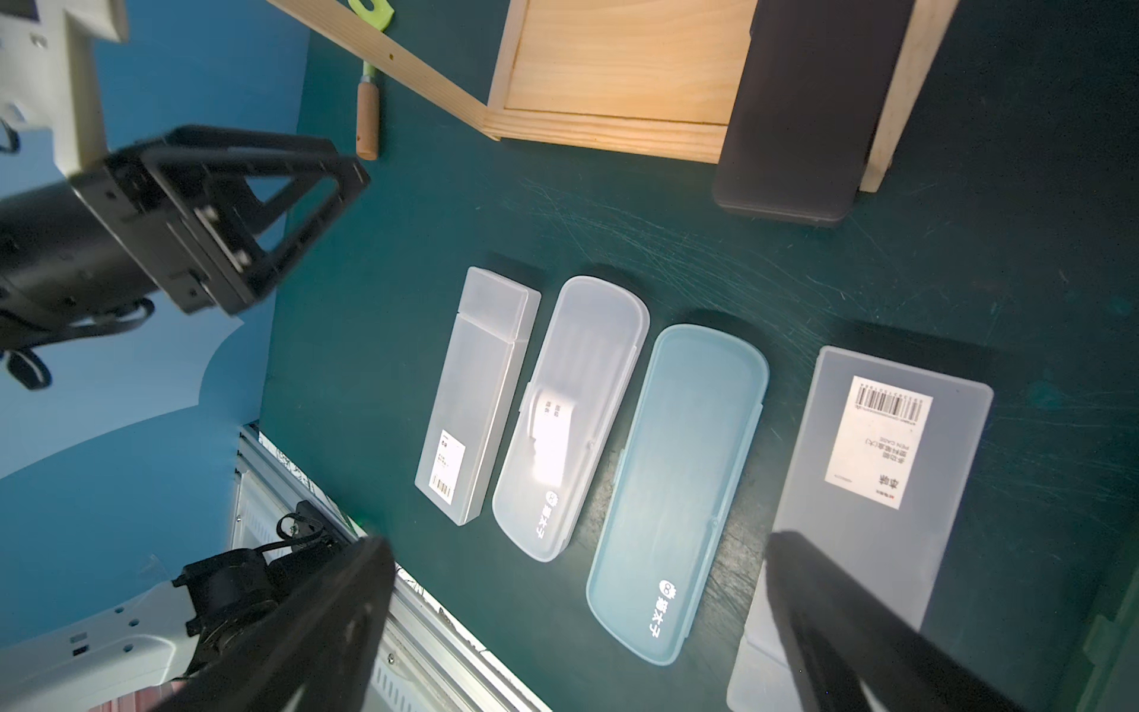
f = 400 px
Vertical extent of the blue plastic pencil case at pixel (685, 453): 0.020 m.
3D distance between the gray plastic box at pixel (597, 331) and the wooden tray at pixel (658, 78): 0.169 m.
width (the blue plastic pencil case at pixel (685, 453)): 0.077 m.
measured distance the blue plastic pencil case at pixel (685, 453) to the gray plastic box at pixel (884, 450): 0.106 m.
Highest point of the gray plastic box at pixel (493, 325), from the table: 0.019 m.
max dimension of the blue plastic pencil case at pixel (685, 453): 0.216 m.
